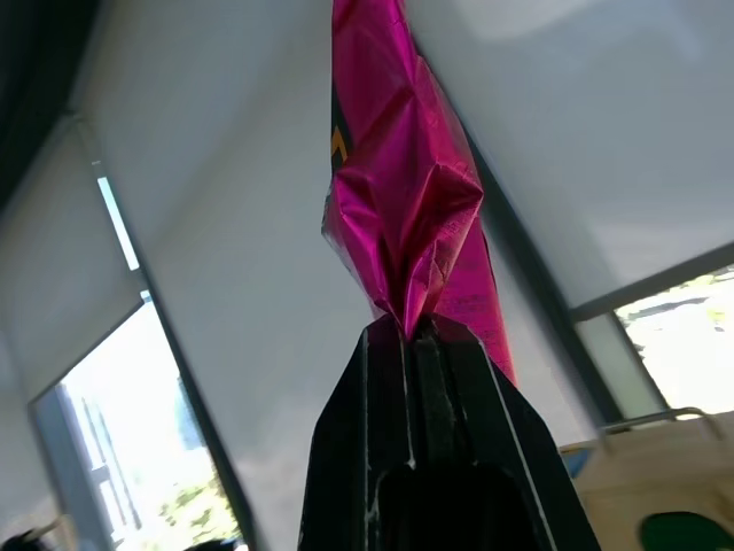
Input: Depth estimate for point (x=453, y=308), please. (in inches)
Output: About 4.8 inches from the camera.
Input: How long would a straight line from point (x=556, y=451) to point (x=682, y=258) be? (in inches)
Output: Around 31.2 inches.
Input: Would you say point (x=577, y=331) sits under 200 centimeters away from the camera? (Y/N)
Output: Y
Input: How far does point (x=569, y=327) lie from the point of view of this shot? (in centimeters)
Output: Estimated at 80.8 centimeters.
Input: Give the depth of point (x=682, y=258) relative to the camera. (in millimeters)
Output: I'd say 698 millimeters.
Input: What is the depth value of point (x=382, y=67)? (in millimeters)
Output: Depth: 104 millimeters.
